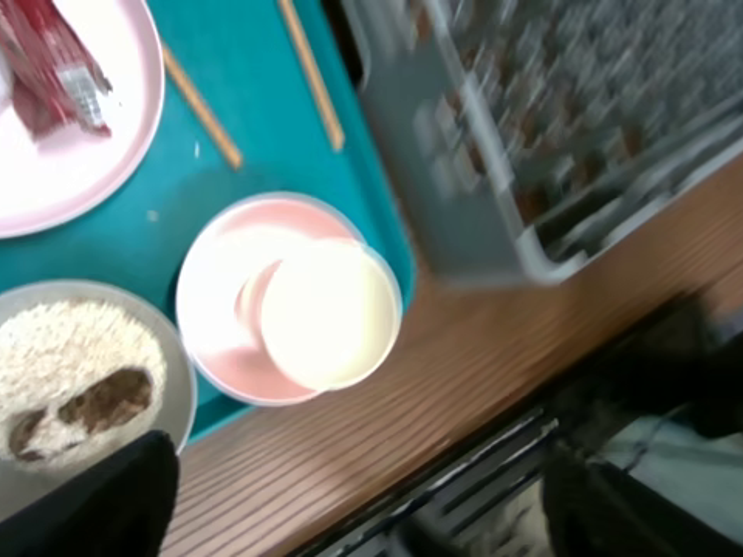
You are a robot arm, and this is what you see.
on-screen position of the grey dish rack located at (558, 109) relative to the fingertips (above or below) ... above
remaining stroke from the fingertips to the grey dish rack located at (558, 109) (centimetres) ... 37.2
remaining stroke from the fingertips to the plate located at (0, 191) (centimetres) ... 18.6
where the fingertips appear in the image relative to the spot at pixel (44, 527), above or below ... above
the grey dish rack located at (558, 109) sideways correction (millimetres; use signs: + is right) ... 165
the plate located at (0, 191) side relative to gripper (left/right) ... left
